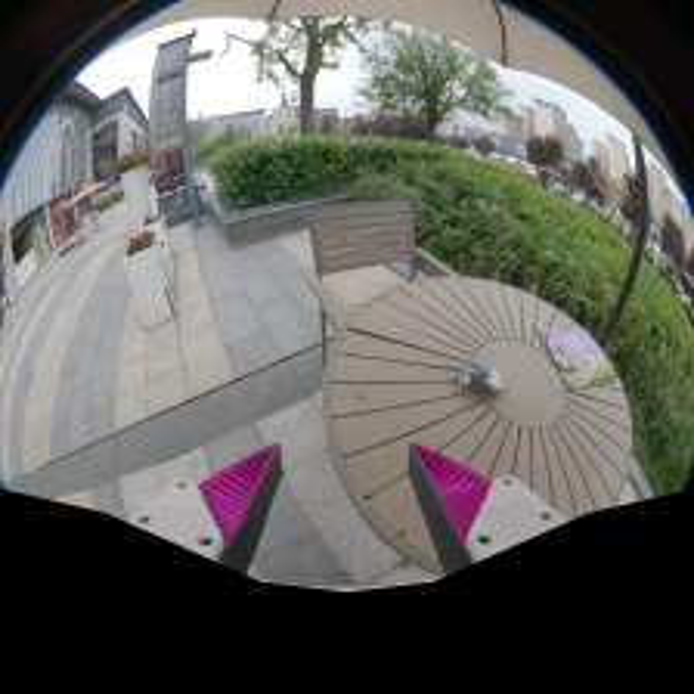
Work out how far the slatted wooden bench near (360, 237) is from the white post-like box near (150, 274). Tell me briefly.
Answer: 5.5 ft or so.
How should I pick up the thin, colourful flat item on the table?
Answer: Slide it to the table's edge so it overhangs, then pinch it gently from above and below.
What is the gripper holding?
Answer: The gripper is open and isn't holding anything.
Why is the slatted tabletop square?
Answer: It isn't square; it's round.
Estimate, in the real 3D scene, the distance from the spot at (326, 171) to the spot at (329, 178). Tell me briefly.
Answer: I get 0.4 ft.
